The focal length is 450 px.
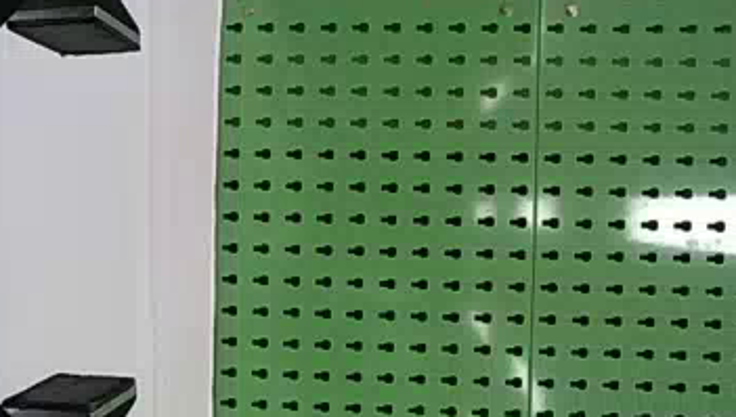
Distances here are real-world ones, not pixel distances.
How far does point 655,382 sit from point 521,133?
437 millimetres

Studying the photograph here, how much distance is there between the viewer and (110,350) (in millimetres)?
641

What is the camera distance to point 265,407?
71.8cm

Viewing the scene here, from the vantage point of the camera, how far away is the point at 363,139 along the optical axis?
0.719 meters

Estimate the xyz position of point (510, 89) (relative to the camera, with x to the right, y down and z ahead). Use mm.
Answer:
(223, -188, 719)

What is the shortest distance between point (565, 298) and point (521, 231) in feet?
0.407

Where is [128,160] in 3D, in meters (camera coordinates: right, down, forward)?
(-0.363, -0.073, 0.673)

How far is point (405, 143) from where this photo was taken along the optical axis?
2.355ft

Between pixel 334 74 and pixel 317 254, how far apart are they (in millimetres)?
288

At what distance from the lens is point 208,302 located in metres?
0.711

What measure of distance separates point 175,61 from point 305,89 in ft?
0.690

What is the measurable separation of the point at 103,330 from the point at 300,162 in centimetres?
38.1

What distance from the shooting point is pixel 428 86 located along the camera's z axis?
721 mm

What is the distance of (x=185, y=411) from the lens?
67.3cm

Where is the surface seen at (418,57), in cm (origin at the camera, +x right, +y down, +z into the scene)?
(7.9, -23.9, 72.2)

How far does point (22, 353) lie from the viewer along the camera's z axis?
584mm

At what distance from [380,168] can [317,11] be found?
273 millimetres

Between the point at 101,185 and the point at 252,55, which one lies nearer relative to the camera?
the point at 101,185

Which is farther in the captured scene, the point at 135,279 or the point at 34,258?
the point at 135,279

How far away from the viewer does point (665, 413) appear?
2.306ft

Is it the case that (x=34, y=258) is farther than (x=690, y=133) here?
No
